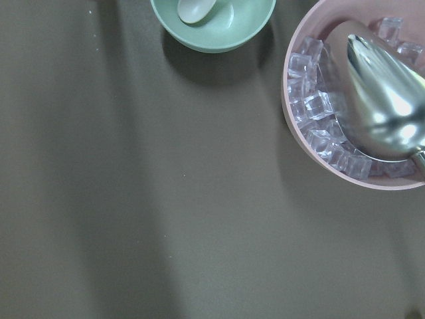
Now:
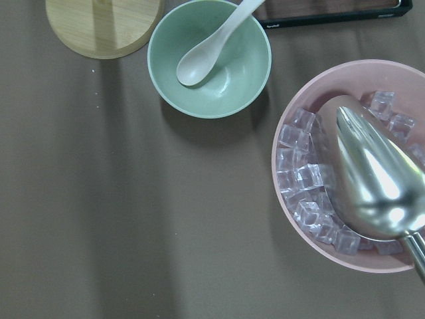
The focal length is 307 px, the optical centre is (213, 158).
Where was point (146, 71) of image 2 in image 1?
[146, 10]
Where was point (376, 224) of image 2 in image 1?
[387, 142]
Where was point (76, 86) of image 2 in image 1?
[74, 28]
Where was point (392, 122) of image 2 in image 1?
[399, 49]
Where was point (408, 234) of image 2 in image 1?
[419, 150]
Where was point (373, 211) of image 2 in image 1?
[385, 130]
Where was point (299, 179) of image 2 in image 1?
[309, 109]
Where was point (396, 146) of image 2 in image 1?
[407, 67]
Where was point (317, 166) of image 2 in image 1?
[326, 95]
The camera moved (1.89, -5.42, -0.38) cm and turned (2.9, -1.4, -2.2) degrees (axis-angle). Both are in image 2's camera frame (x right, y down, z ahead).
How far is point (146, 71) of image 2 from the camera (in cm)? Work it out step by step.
In image 1: (146, 10)
Lens distortion: small
Corrected for the turn = (146, 10) rotated by (-2.9, 1.4, 2.2) degrees = (161, 27)
Shift in y = 27 - 71 = -44 px
Pixels from centre = 27 - 158 = -131 px
Depth = (focal length * move down - pixels from centre * move ahead) / shift = (307 * (-5.42) - (-131) * (-0.38)) / (-44) = (-1663.94 - 49.78) / (-44) = -1713.72 / (-44) = 38.9 cm
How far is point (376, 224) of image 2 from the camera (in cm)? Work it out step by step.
In image 1: (387, 142)
Lens distortion: small
Corrected for the turn = (387, 142) rotated by (-2.9, 1.4, 2.2) degrees = (397, 164)
Shift in y = 164 - 224 = -60 px
Pixels from centre = 164 - 158 = 6 px
Depth = (focal length * move down - pixels from centre * move ahead) / shift = (307 * (-5.42) - 6 * (-0.38)) / (-60) = (-1663.94 - (-2.28)) / (-60) = -1661.66 / (-60) = 27.7 cm
